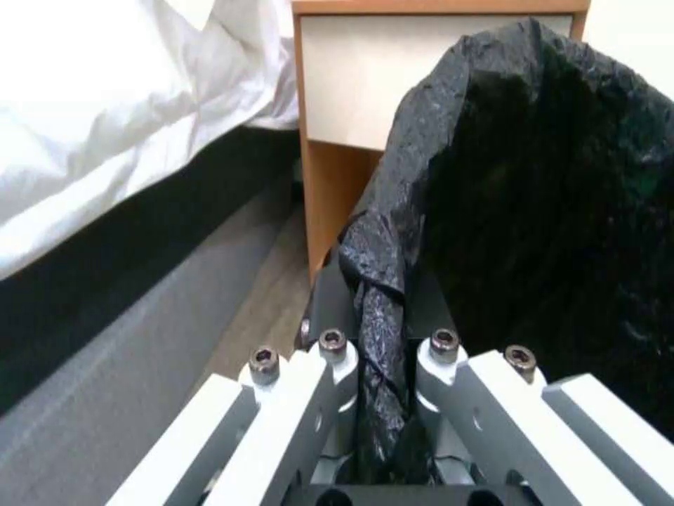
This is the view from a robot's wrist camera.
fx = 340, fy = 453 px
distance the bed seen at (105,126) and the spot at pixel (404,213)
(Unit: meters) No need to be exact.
0.33 meters
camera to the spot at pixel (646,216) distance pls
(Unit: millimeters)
160 millimeters
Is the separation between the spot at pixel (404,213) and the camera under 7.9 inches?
yes
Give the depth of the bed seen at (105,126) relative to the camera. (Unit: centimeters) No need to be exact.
32 centimeters
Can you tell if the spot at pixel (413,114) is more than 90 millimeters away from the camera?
yes
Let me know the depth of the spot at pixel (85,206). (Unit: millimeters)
331 millimeters
